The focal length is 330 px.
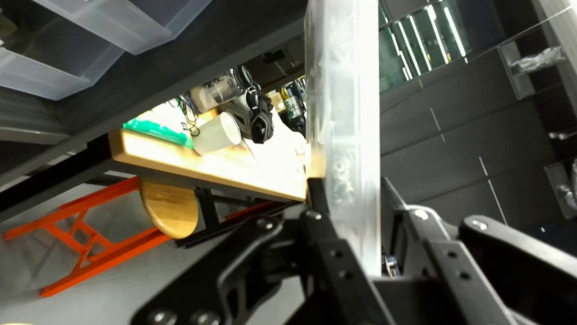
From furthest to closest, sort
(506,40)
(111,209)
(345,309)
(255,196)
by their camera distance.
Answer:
(506,40)
(111,209)
(255,196)
(345,309)

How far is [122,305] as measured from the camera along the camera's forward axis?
161.4 cm

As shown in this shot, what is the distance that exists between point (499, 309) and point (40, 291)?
1.679 meters

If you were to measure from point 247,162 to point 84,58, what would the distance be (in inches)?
36.81

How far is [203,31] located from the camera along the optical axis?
35.9cm

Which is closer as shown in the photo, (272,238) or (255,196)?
(272,238)

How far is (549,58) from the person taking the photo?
15.607ft

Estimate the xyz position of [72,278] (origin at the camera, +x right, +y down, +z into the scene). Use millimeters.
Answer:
(-826, 443, 1263)

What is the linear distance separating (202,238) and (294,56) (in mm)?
1386

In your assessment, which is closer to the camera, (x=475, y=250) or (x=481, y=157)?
(x=475, y=250)

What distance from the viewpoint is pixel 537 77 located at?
16.557ft

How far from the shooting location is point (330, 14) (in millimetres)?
160

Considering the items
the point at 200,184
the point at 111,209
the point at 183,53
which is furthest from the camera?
the point at 111,209

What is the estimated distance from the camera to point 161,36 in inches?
14.01

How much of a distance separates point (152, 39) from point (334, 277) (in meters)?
0.352

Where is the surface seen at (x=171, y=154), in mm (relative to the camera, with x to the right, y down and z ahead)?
(-297, -20, 840)

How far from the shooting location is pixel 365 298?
0.251 feet

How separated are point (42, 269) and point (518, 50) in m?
6.247

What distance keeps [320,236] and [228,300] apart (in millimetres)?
34

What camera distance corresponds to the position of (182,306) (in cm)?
8.2

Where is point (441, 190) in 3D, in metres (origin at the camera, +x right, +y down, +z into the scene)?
(2.550, 0.464, 5.530)

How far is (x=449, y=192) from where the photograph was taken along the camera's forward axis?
18.045 feet

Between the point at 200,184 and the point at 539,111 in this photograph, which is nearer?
the point at 200,184
